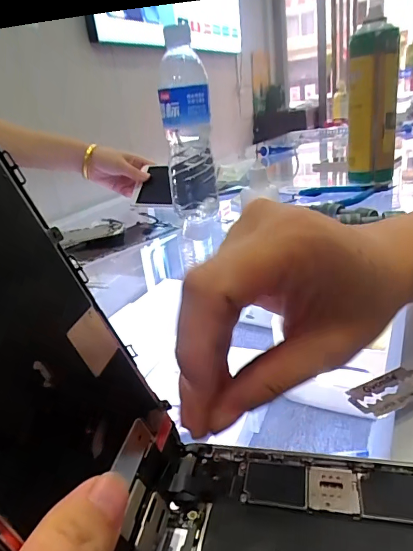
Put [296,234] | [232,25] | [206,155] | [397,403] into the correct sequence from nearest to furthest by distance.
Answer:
[296,234]
[397,403]
[206,155]
[232,25]

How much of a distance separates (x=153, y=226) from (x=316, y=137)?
3.795 ft

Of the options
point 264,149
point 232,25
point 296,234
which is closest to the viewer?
point 296,234

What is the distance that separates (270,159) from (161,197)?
0.556m

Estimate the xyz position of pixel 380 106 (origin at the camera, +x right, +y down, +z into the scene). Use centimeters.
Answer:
(25.1, -24.5, 58.7)

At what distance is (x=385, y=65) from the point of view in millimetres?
523

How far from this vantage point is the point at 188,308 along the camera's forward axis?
0.409 feet

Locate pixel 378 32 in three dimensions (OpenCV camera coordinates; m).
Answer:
(0.228, -0.321, 0.538)

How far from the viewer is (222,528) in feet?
0.447

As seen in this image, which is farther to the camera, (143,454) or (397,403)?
(397,403)

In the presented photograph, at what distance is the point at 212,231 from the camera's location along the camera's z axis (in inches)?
22.31

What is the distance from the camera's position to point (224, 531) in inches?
5.33

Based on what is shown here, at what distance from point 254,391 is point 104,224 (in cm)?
43.3

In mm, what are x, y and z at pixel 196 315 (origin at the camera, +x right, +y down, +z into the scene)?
(-3, 12, 123)

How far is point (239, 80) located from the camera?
2649 millimetres

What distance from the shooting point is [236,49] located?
248.0cm

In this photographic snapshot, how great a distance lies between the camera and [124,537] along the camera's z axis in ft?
0.394

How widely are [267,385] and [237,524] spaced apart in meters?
0.047

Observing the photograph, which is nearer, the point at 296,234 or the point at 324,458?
the point at 296,234

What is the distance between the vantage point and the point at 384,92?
57.1cm

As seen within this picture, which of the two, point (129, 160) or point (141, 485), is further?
point (129, 160)

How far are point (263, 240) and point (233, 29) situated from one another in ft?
8.977
